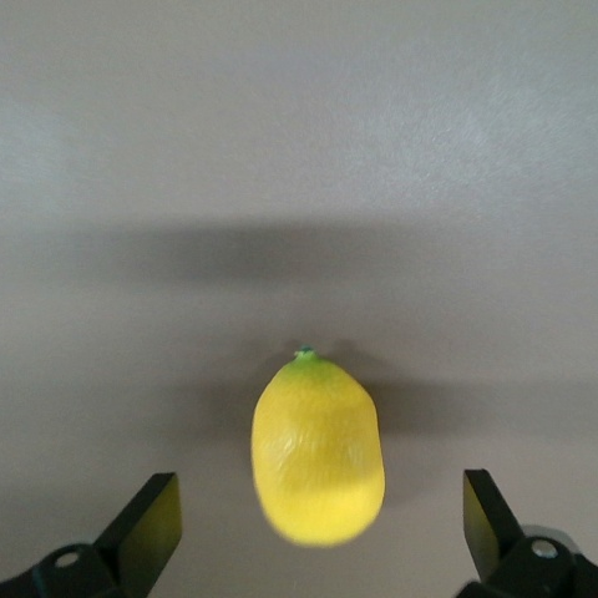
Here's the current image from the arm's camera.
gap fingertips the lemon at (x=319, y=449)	1.3in
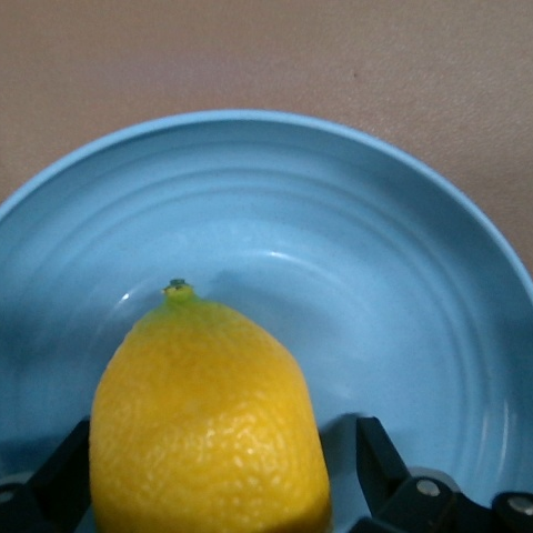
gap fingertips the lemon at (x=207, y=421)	3.0in
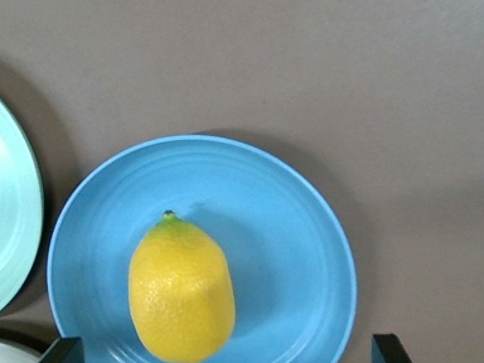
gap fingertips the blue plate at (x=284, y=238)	5.9in
